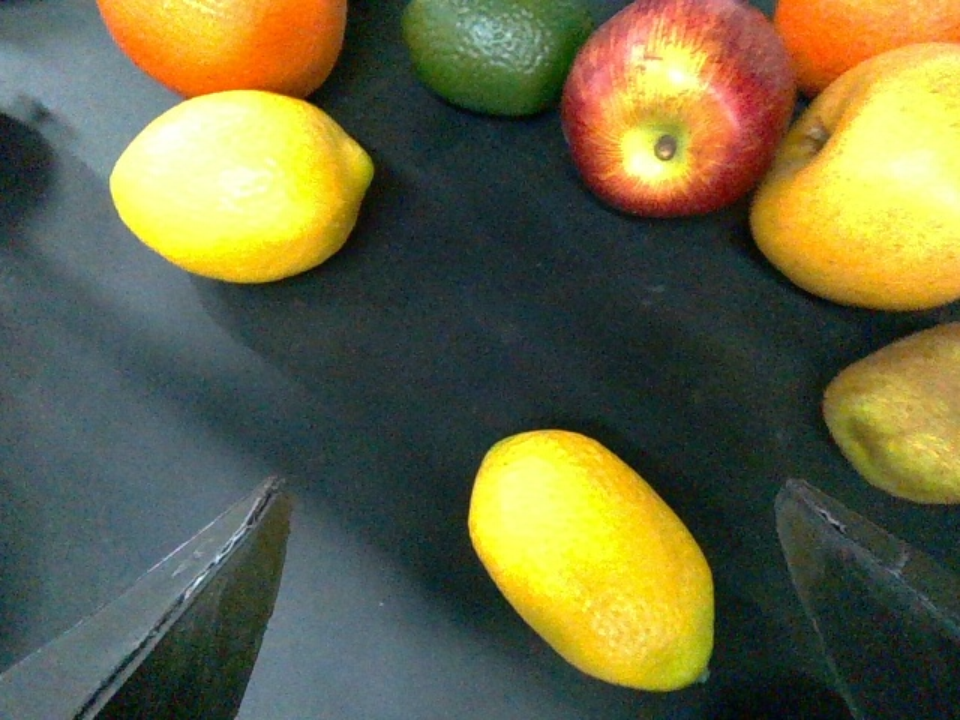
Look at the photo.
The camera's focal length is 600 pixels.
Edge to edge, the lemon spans 5.1 centimeters.
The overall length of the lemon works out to 8.6 centimeters.
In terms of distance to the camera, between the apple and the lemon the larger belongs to the apple.
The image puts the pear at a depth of 18.1 centimeters.
